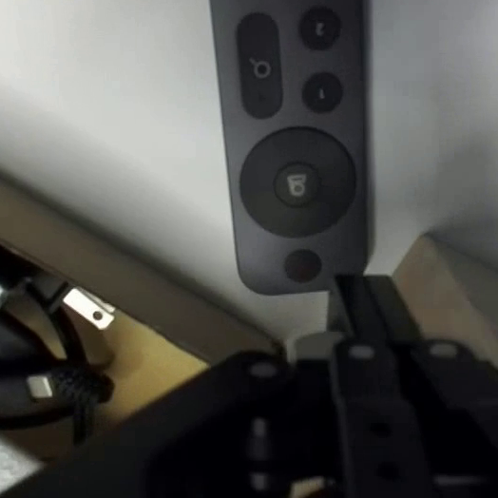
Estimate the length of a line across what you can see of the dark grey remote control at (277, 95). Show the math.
True size ~ 4.6 cm
Endpoints: (221, 97), (366, 94)
Apparent size = sqrt((366 - 221)**2 + (97 - 94)**2) = 145 px
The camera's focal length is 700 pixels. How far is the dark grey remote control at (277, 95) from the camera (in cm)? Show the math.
Depth = focal length * true size / apparent size = 700 * 4.6 / 145 = 22.2 cm
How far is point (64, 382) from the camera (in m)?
0.230
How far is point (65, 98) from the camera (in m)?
0.225
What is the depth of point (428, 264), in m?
0.232
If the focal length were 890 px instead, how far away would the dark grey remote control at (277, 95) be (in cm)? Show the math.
Depth = focal length * true size / apparent size = 890 * 4.6 / 145 = 28.2 cm
